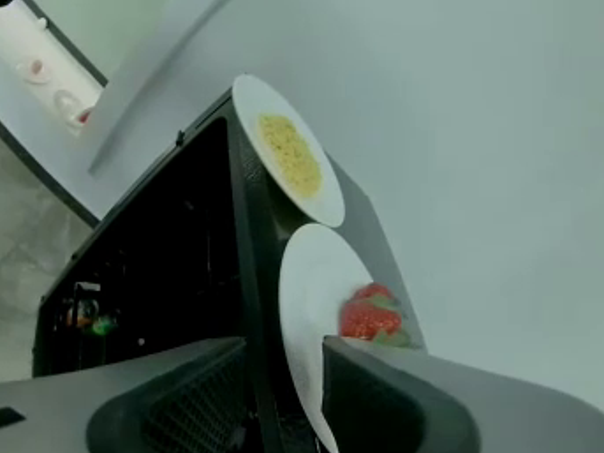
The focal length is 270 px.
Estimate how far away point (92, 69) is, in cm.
83.2
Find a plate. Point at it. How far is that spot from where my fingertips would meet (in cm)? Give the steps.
Where the fingertips would meet: at (269, 332), depth ≈ 10.7 cm
Plate: at (256, 99), depth ≈ 21.7 cm
Ahead = object depth − fingertip depth = 21.7 − 10.7 = 11.0 cm
Right of the fingertips ≈ -1.9 cm
Down from the fingertips ≈ -14.5 cm
Straight-line distance = √(ahead² + right² + down²) = √(11.0² + (-1.9)² + (-14.5)²) = 18.3 cm
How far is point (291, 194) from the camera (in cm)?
18.5
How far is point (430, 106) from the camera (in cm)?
61.4
